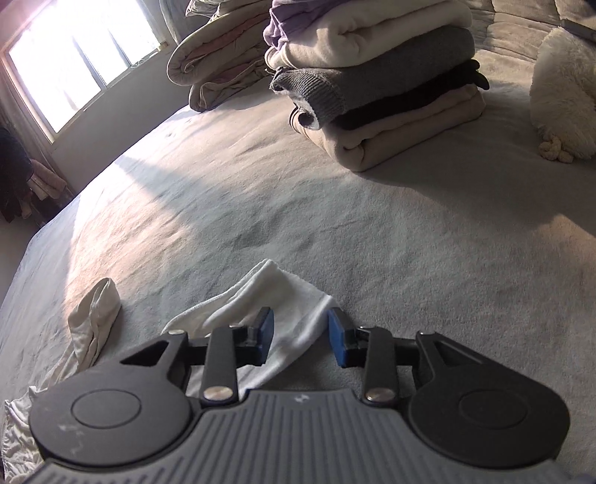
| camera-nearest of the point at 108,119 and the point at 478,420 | point at 478,420 |
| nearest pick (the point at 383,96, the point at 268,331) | point at 268,331 |
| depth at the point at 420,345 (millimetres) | 80 |
